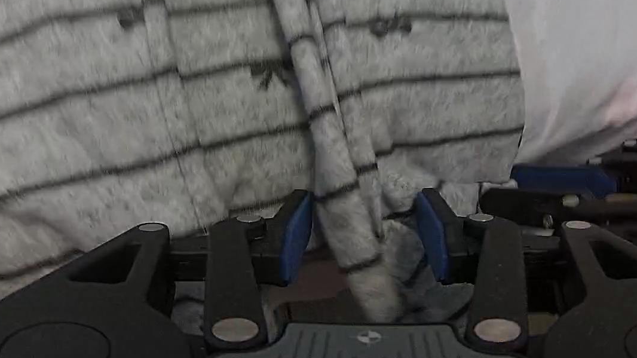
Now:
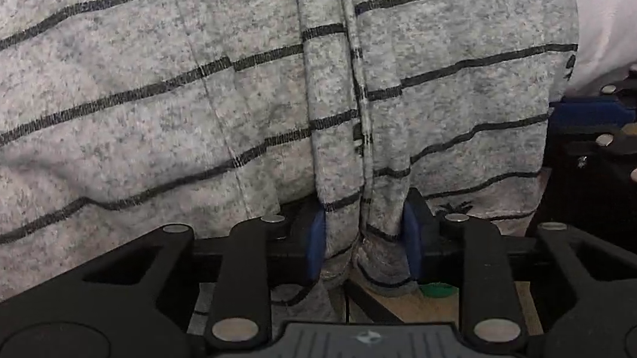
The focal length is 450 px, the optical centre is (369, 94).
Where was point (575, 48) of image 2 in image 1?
[517, 130]
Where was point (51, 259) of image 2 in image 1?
hidden
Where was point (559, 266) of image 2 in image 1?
on the gripper
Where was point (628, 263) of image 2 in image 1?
on the gripper
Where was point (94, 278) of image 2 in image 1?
on the gripper
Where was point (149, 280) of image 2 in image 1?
on the gripper
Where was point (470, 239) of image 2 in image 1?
on the gripper
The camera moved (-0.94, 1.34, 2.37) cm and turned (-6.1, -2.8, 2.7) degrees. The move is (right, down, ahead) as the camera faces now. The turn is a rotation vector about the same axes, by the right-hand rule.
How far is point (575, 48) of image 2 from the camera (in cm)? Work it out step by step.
Same point in image 1: (517, 130)
Lens distortion: too large to triangulate
Depth by eye ~ 18.5 cm
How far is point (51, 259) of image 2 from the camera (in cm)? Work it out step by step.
Same point in image 1: hidden, so can't triangulate
Depth by eye ~ 9.4 cm
